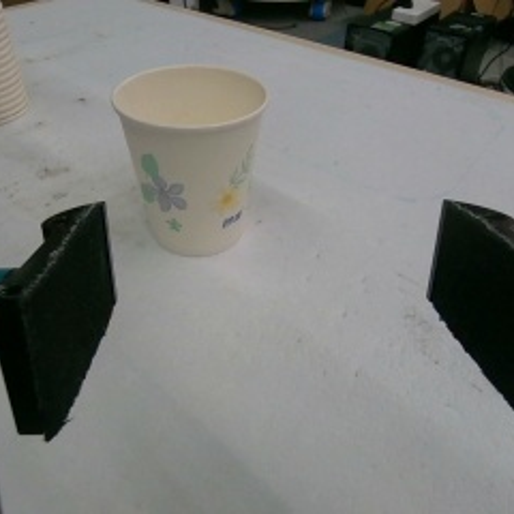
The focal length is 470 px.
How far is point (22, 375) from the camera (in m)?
0.076
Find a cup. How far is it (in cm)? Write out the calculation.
Location: (189, 108)
Endpoints: (180, 67), (232, 244)
Size in pixels = √((232 − 180)² + (244 − 67)²) = 184 px
Actual size ≈ 9.6 cm
Distance = focal length × actual size ÷ size in pixels = 470 × 9.6 ÷ 184 = 24.5 cm
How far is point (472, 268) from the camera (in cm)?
9.5
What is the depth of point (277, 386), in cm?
19.4
